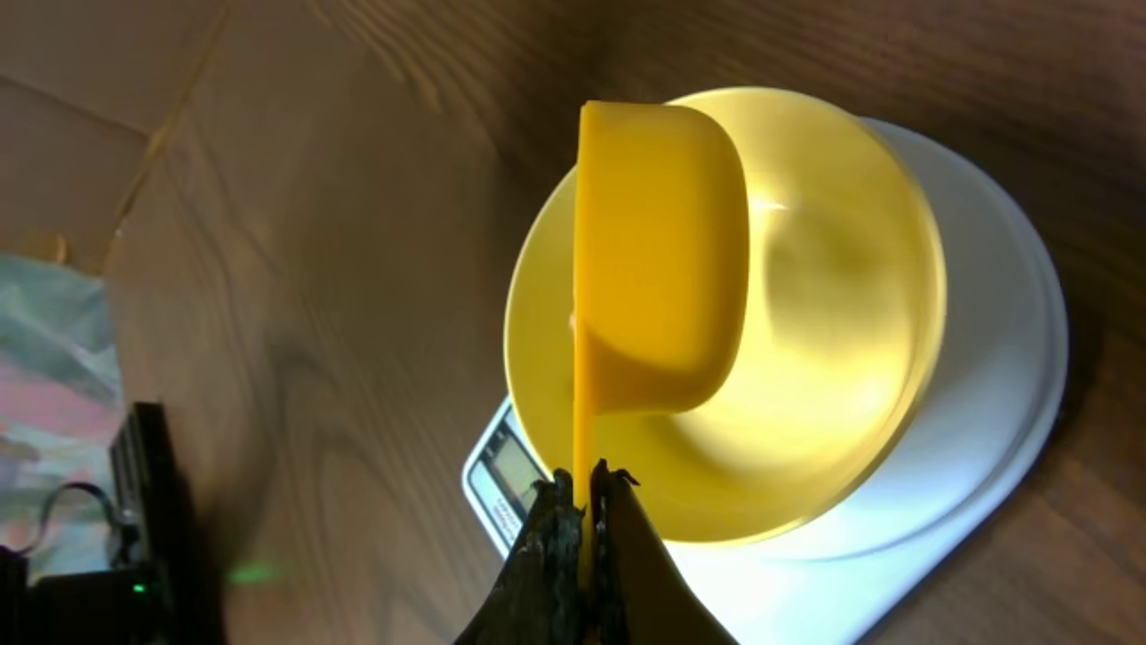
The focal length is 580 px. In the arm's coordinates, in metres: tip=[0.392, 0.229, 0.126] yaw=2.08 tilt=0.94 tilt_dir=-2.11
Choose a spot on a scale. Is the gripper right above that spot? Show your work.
Scale: pixel (801, 588)
Where the gripper would land: (697, 534)
Offset right in the image ≈ 0.007 m
Offset up in the image ≈ -0.016 m
Image right, in the arm's axes = (cos(yaw), sin(yaw)) = (cos(2.08), sin(2.08)) = (-0.487, 0.873)
Image up, in the arm's axes = (-sin(yaw), cos(yaw)) = (-0.873, -0.487)
Move = offset right × image right + offset up × image up = 0.007 × (-0.487, 0.873) + (-0.016) × (-0.873, -0.487) = (0.011, 0.014) m
New position = tip + move = (0.392, 0.229) + (0.011, 0.014) = (0.403, 0.243) m
Length of the move = √(0.011² + 0.014²) = 0.018 m
Lined up (within 0.02 m)? 0.018 < 0.02, so yes
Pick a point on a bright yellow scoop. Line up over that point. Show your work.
Bright yellow scoop: pixel (663, 196)
Where the gripper would land: (697, 534)
Offset right in the image ≈ 0.024 m (measured in the arm's xy plane; from this camera angle, the point appears left of the landing spot)
Offset up in the image ≈ 0.053 m
Image right, in the arm's axes = (cos(yaw), sin(yaw)) = (cos(2.08), sin(2.08)) = (-0.487, 0.873)
Image up, in the arm's axes = (-sin(yaw), cos(yaw)) = (-0.873, -0.487)
Move = offset right × image right + offset up × image up = 0.024 × (-0.487, 0.873) + 0.053 × (-0.873, -0.487) = (-0.058, -0.005) m
New position = tip + move = (0.392, 0.229) + (-0.058, -0.005) = (0.334, 0.224) m
Length of the move = √((-0.058)² + (-0.005)²) = 0.058 m
Already lined up (within 0.02 m)? 0.058 ≥ 0.02, so no
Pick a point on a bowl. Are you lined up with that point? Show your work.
Bowl: pixel (745, 464)
Where the gripper would land: (697, 534)
Offset right in the image ≈ 0.003 m
Offset up in the image ≈ 0.019 m
Image right, in the arm's axes = (cos(yaw), sin(yaw)) = (cos(2.08), sin(2.08)) = (-0.487, 0.873)
Image up, in the arm's axes = (-sin(yaw), cos(yaw)) = (-0.873, -0.487)
Move = offset right × image right + offset up × image up = 0.003 × (-0.487, 0.873) + 0.019 × (-0.873, -0.487) = (-0.018, -0.007) m
New position = tip + move = (0.392, 0.229) + (-0.018, -0.007) = (0.374, 0.222) m
Length of the move = √((-0.018)² + (-0.007)²) = 0.019 m
Lined up (within 0.02 m)? 0.019 < 0.02, so yes
